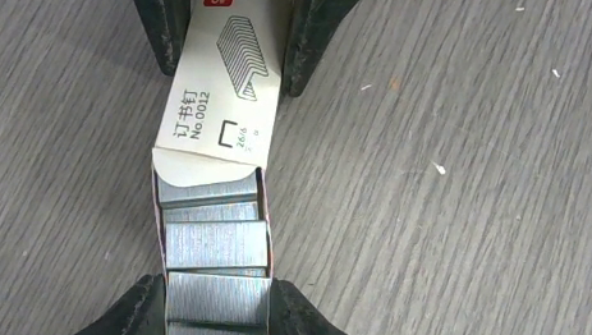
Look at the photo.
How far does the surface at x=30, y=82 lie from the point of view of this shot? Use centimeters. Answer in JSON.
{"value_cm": 16.2}
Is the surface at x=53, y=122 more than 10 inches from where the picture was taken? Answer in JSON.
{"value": false}
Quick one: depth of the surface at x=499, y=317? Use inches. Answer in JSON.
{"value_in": 6.2}
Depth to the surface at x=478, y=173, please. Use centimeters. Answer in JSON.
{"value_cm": 17.1}
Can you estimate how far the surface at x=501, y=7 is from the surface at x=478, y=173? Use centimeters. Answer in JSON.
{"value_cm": 5.7}
